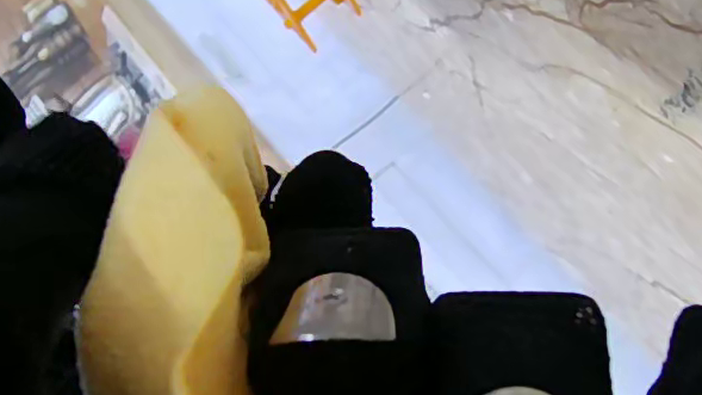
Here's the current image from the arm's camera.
farther object (the spot at (569, 112) | the spot at (347, 329)) ... spot at (569, 112)
farther object (the yellow cloth at (193, 337) | the spot at (488, 131)) ... spot at (488, 131)
camera-to-spot at (565, 98) distance (centimeters) ... 27.3
